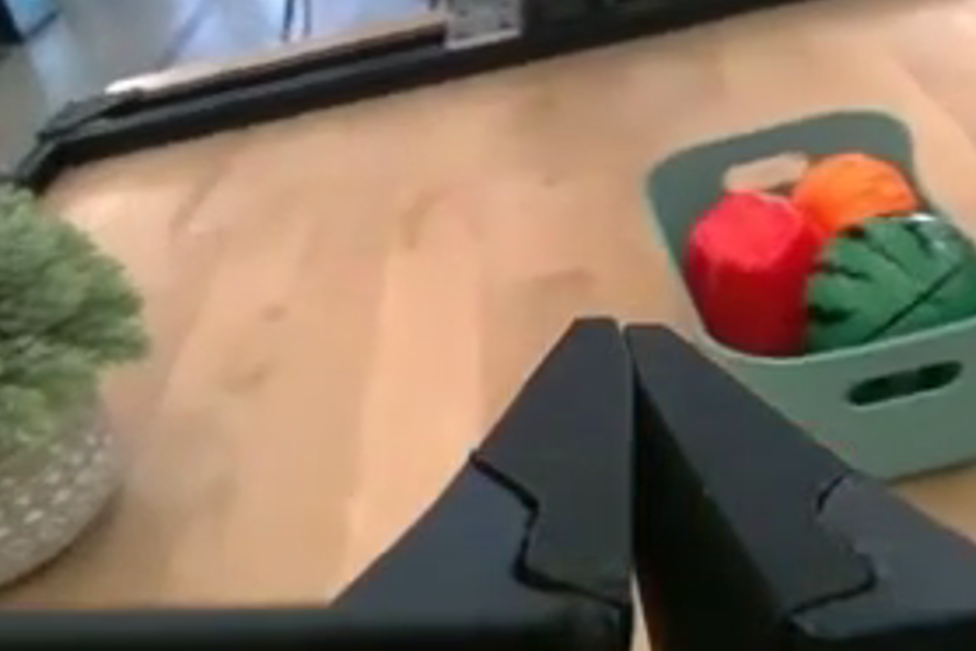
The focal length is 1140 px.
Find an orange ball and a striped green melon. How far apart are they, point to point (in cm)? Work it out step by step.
Orange ball: at (851, 190), depth ~ 41.9 cm
Striped green melon: at (907, 281), depth ~ 35.4 cm
Offset across the image ~ 2.8 cm
Depth offset = 41.9 - 35.4 = 6.5 cm
Total distance = sqrt(offset across the image**2 + depth offset**2) = sqrt(2.8**2 + 6.5**2) = 7.1 cm
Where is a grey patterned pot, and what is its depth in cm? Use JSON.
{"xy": [50, 491], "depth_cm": 38.6}
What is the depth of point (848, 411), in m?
0.337
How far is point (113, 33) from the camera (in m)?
4.070
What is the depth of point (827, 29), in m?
0.708
